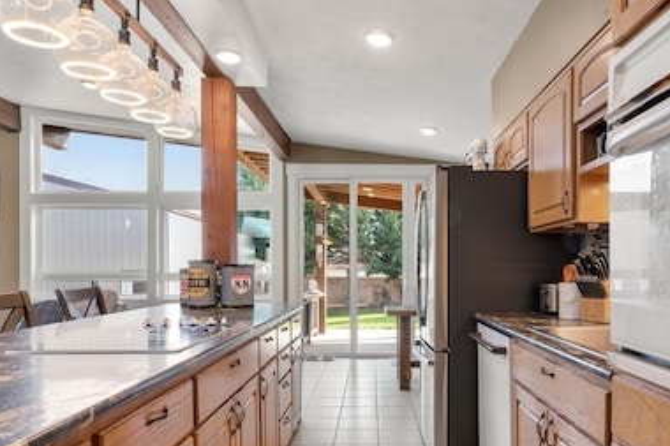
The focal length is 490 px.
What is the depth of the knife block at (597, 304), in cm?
232.0
